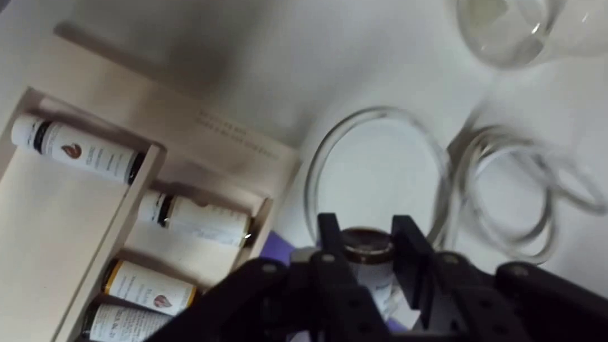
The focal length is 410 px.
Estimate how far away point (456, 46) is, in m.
0.351
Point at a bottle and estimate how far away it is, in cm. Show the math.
Position in the image: (73, 147)
Edges: (69, 165), (82, 132)
Span in the image = sqrt((82 - 69)^2 + (165 - 132)^2) = 35 px
True span ≈ 2.3 cm
Distance from the camera = focal length * true span / span in the image = 410 * 2.3 / 35 = 26.9 cm
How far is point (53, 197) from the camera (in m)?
0.280
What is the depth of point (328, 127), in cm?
32.6
